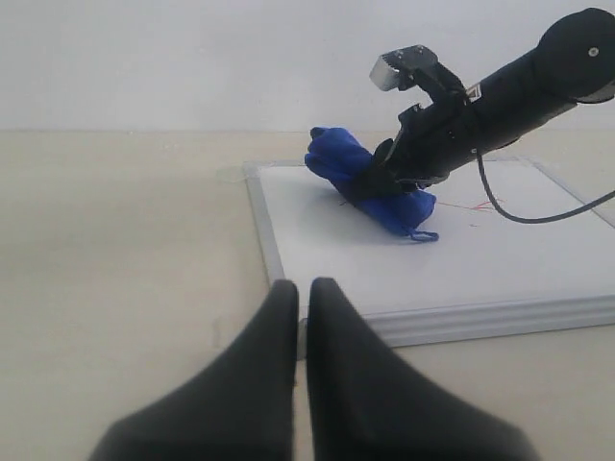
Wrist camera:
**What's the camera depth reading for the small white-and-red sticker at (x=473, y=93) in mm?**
388

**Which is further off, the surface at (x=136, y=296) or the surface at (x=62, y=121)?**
surface at (x=62, y=121)

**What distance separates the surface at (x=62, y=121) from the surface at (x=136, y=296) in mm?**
366

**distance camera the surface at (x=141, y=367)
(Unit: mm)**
335

